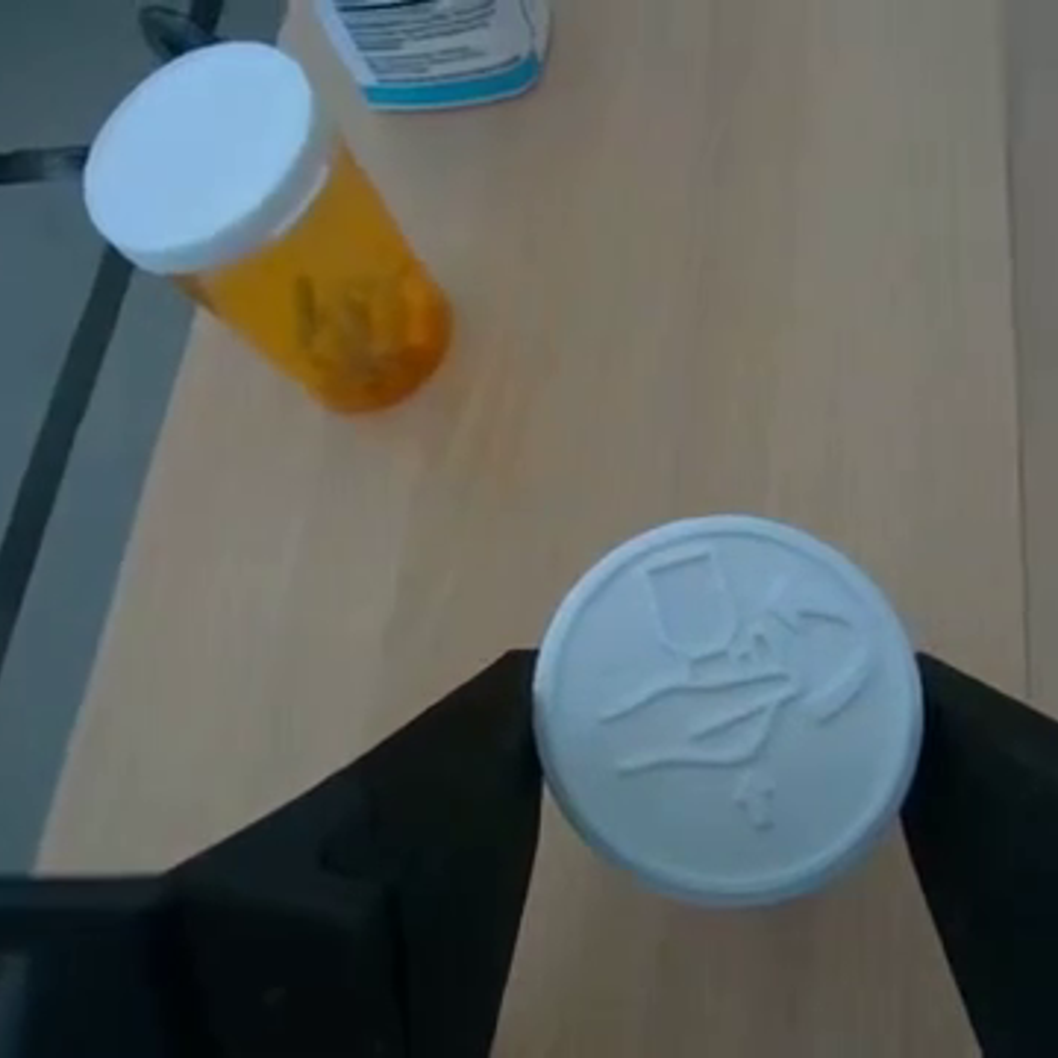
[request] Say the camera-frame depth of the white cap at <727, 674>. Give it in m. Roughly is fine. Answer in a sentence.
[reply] Looking through the camera, the white cap at <727, 674> is about 0.09 m away.
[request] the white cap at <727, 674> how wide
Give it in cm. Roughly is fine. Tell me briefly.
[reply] For the white cap at <727, 674>, the width is 4 cm.
